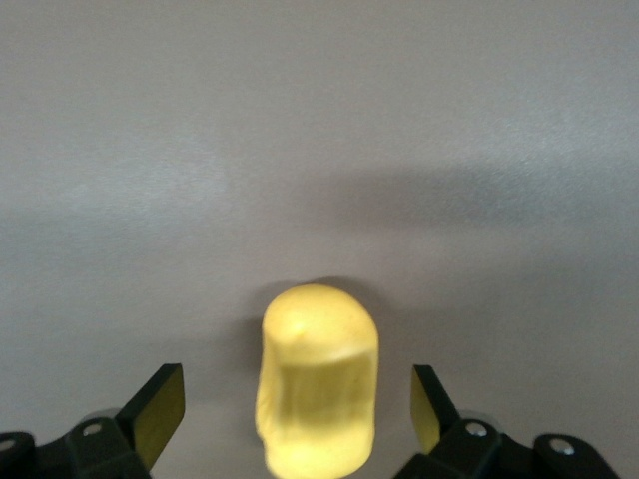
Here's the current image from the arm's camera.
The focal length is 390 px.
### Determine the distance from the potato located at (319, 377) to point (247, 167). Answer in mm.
97 millimetres.

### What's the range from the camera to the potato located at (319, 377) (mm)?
154 millimetres.

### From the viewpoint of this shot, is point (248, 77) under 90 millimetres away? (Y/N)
N.

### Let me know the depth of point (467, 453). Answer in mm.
97 millimetres.

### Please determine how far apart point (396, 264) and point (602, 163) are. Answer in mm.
104 millimetres.

